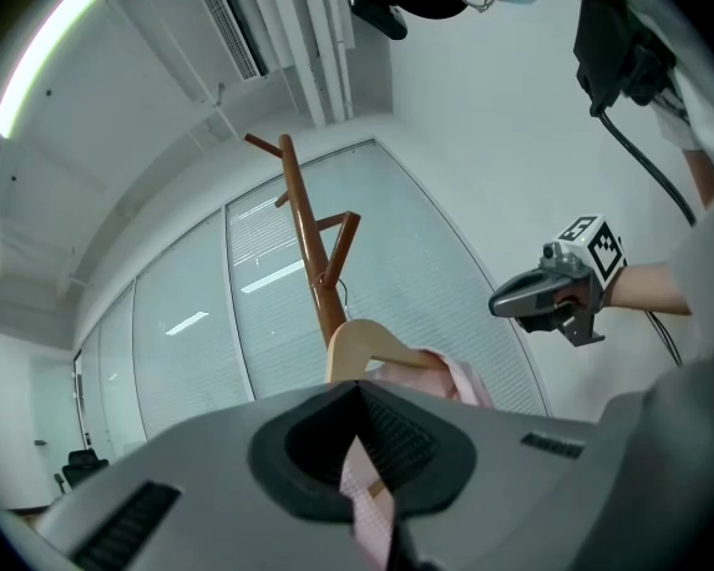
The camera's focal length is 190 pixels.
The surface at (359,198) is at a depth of eighty-seven centimetres.
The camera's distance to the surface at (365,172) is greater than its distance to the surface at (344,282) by seventeen centimetres.
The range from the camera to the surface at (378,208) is eighty-four centimetres.
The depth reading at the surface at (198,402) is sixty-four centimetres.
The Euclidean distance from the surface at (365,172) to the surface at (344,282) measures sixty-two centimetres.
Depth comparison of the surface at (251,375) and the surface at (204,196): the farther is the surface at (204,196).
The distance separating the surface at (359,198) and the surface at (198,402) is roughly one hundred twenty-seven centimetres.
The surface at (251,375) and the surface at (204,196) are one hundred twenty-four centimetres apart.
